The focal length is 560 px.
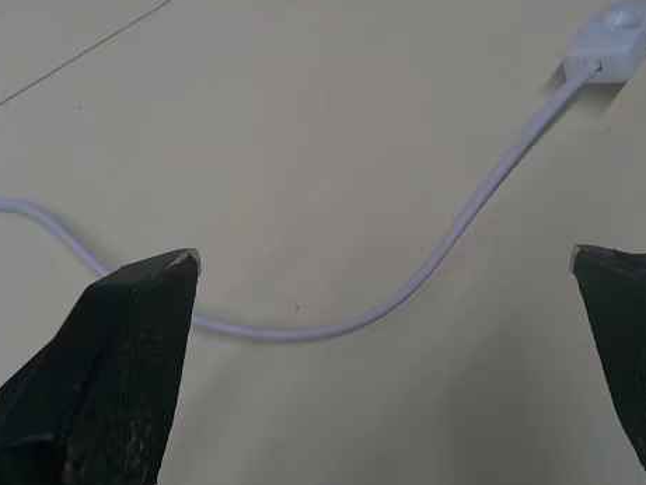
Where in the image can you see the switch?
(617, 38)

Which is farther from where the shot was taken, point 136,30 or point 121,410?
point 136,30

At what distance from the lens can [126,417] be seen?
0.071 metres

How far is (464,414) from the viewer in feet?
0.453

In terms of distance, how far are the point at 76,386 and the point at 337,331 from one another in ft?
0.353

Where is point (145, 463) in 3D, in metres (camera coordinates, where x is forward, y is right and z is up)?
(0.077, -0.024, -0.030)

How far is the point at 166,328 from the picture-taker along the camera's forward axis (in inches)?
3.39

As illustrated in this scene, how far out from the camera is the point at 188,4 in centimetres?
31.3

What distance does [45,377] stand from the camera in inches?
2.52

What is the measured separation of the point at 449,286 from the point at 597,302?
0.256 feet

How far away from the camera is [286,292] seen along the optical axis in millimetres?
180

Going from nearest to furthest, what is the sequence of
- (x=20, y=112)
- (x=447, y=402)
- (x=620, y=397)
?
(x=620, y=397) → (x=447, y=402) → (x=20, y=112)

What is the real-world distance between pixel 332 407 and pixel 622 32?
0.171 meters

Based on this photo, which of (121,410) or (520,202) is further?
(520,202)

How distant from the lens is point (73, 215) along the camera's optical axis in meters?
0.224

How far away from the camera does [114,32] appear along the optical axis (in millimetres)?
311

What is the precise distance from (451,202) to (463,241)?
0.019m

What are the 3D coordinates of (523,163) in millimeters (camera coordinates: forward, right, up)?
(197, 73, 29)
